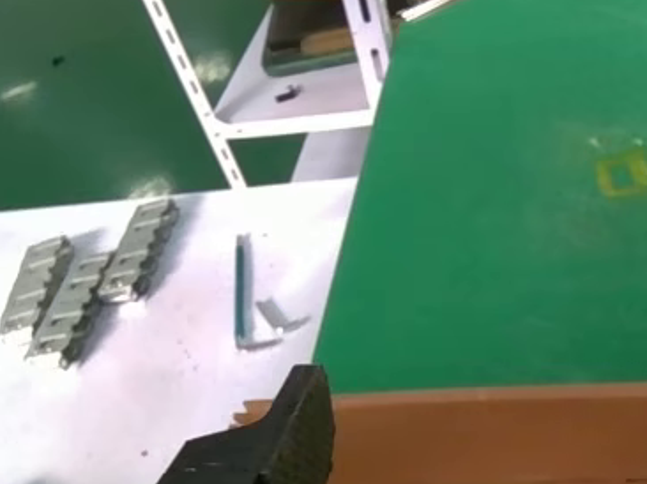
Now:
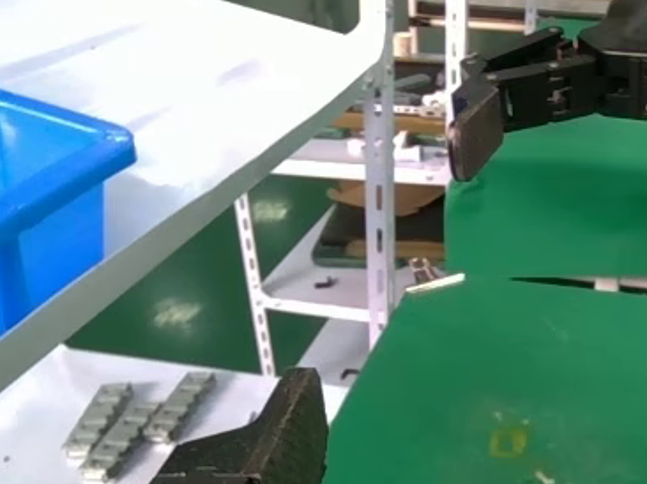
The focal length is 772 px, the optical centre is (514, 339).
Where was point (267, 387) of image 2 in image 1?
[250, 201]
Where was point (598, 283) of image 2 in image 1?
hidden
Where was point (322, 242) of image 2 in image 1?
[271, 47]
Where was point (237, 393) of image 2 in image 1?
[211, 218]
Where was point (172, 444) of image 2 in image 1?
[143, 299]
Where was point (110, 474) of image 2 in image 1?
[69, 356]
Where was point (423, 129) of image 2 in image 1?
out of view
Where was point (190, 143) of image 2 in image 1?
out of view
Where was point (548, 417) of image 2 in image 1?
out of view
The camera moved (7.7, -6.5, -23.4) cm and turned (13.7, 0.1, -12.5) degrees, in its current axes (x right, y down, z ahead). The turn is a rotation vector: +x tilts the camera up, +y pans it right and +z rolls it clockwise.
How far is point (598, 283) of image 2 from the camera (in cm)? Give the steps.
Match in image 1: hidden, so can't triangulate
Depth ≈ 146.3 cm
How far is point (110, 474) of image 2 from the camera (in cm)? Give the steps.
Match in image 1: (69, 356)
Lens distortion: small
Corrected for the turn = (69, 356) rotated by (-13.7, -0.1, 12.5) degrees = (45, 443)
Parallax in x = 45 − 110 = -65 px
Pixels from centre = 45 − 514 = -469 px
Depth = (focal length × move right − pixels from centre × move ahead) ÷ parallax = (772 × 7.7 − (-469) × (-23.4)) ÷ (-65) = (5944.4 − 10974.6) ÷ (-65) = -5030.2 ÷ (-65) = 77.4 cm
